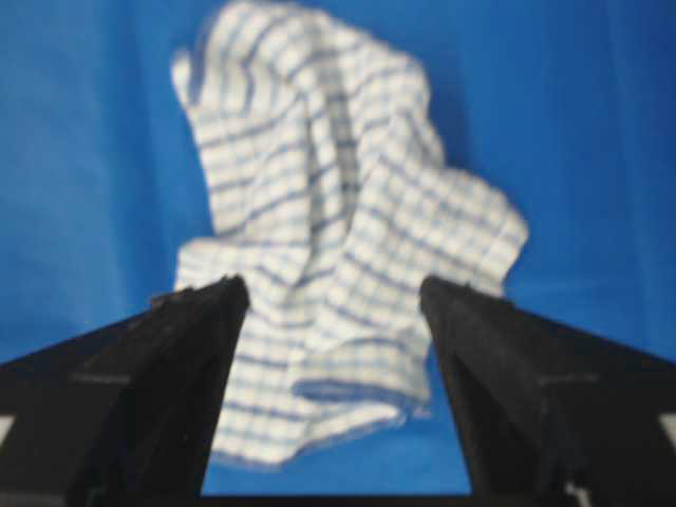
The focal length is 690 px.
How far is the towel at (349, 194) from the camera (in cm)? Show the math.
True span ≈ 22.8 cm
Edge pixels: (347, 27), (353, 437)
Apparent span = √((353 − 347)² + (437 − 27)²) = 410 px
Depth = focal length × true span ÷ apparent span = 690 × 22.8 ÷ 410 = 38.4 cm
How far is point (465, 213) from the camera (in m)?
0.380
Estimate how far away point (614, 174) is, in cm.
39.6
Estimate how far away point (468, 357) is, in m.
0.127
